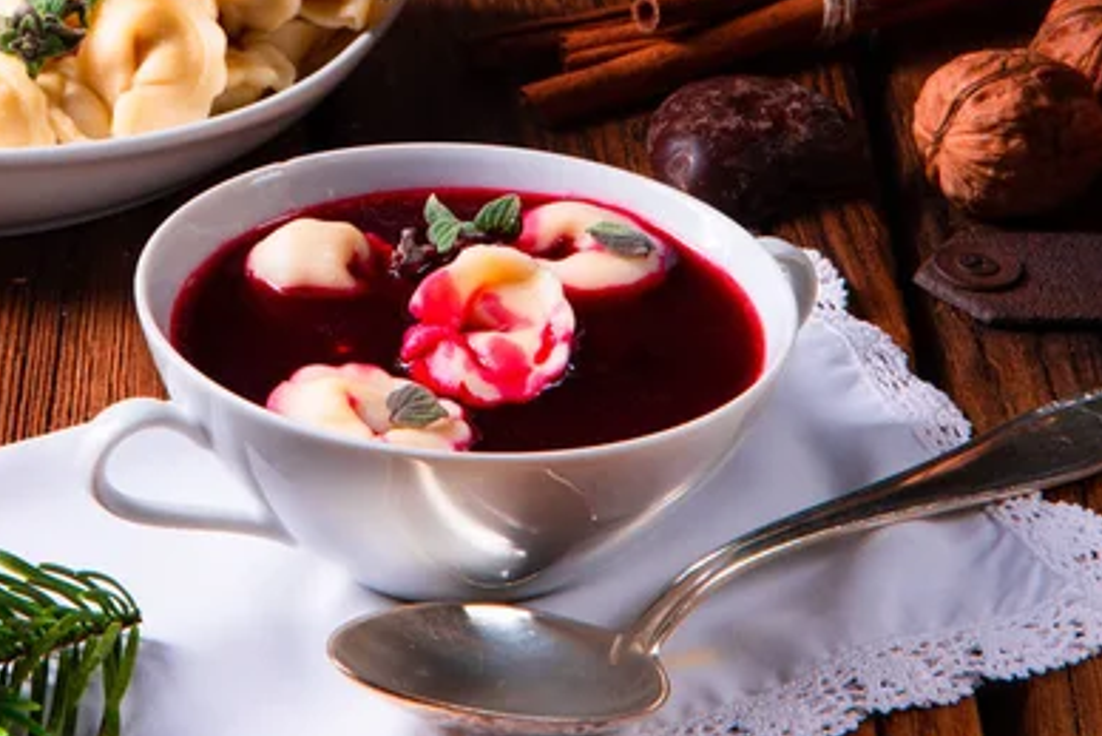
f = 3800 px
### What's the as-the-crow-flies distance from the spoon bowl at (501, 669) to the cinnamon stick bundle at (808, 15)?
Roughly 30.8 cm

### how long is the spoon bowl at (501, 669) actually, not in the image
Roughly 7.1 cm

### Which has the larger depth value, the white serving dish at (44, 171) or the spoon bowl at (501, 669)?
The white serving dish

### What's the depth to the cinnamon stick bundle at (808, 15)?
Roughly 104.6 cm

